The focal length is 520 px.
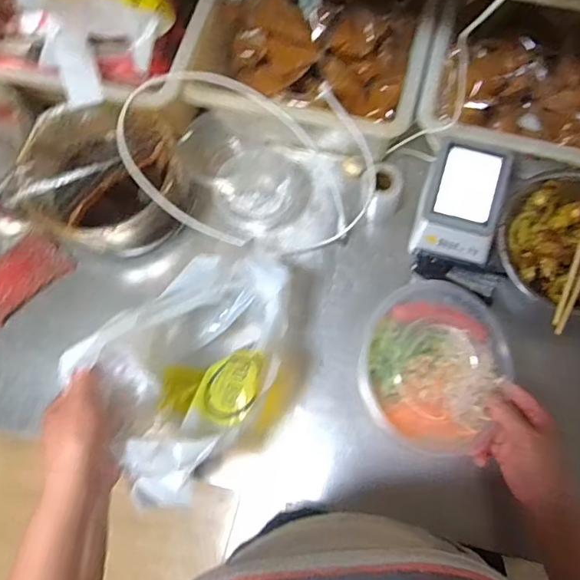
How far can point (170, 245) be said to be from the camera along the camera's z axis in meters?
0.723

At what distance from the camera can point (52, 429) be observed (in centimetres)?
46.4

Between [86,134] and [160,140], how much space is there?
95 mm

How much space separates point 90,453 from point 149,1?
0.464 metres

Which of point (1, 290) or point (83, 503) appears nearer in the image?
point (83, 503)

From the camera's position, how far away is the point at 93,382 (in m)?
0.490

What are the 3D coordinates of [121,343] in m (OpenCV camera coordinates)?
(-0.153, 0.050, 0.522)

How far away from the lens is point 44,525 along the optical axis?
0.437 metres

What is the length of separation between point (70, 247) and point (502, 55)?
60.1 cm

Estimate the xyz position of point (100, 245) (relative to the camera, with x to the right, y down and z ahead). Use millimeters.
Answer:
(-219, -53, 668)

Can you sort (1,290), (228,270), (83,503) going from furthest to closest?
(1,290) → (228,270) → (83,503)

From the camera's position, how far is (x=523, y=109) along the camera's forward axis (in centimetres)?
67.3

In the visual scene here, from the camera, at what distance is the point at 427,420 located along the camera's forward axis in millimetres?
469

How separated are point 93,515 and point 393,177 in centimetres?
46.6

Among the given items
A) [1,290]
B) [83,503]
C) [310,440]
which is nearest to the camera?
[83,503]

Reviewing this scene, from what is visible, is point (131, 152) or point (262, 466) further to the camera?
point (262, 466)

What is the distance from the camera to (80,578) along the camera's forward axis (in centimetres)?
43.9

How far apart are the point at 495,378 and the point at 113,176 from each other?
1.588ft

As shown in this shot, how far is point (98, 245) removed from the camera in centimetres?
66.4

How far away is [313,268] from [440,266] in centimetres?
16.3

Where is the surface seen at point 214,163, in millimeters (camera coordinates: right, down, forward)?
(-91, -163, 691)

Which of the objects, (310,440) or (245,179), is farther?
(310,440)

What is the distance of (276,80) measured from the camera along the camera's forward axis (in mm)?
649
